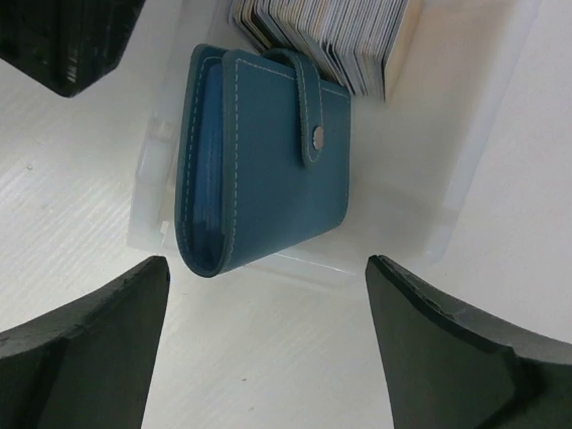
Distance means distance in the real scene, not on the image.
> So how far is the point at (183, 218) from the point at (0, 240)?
13.6 cm
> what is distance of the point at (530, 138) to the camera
26.0 cm
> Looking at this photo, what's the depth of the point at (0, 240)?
20.8 cm
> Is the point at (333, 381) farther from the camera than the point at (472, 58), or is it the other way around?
the point at (333, 381)
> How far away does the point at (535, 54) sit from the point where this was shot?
24.9 cm
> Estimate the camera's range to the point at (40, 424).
6.6 cm
